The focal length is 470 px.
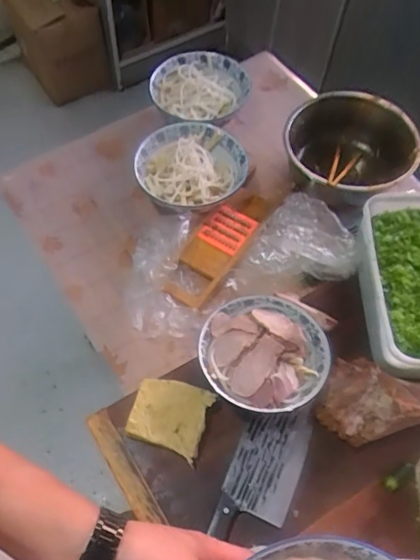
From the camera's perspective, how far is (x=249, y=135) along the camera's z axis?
1.141 meters

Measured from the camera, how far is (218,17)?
2.539 meters

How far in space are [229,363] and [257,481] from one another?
17.0 cm

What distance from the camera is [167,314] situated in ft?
2.670

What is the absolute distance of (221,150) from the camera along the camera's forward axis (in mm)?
1018

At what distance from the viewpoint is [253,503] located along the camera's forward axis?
0.637 metres

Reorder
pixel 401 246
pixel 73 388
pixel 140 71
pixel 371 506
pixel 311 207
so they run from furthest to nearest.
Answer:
pixel 140 71
pixel 73 388
pixel 311 207
pixel 401 246
pixel 371 506

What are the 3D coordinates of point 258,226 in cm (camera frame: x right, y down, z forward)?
(9.0, -9.9, 92.0)

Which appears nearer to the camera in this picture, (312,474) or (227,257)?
(312,474)

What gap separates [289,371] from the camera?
684mm

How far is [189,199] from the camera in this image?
3.093 feet

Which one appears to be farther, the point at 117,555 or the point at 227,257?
the point at 227,257

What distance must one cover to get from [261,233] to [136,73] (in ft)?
6.638

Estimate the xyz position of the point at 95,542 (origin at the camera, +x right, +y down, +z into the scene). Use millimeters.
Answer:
(-79, 183, 307)

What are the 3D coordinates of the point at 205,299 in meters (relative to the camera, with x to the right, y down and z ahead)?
(-0.009, 0.036, 0.851)

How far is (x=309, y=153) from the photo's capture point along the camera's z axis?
1.083 m

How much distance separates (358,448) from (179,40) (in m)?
2.021

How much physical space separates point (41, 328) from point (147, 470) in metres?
1.117

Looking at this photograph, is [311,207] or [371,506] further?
[311,207]

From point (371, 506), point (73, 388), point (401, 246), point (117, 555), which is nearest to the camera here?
point (117, 555)

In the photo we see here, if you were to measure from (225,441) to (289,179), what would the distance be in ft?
1.854

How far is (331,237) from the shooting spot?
84.5cm

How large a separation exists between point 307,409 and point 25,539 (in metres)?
0.480
